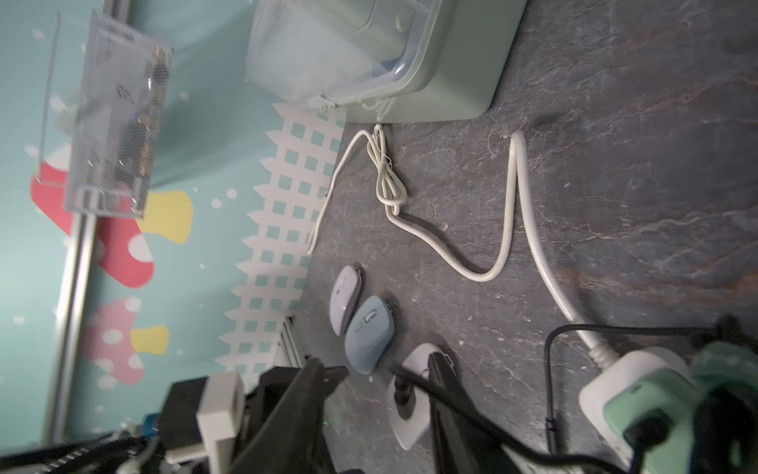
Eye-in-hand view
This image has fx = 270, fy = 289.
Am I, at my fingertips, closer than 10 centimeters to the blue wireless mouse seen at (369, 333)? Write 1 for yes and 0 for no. 0
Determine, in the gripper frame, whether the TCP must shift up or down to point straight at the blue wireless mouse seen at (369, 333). down
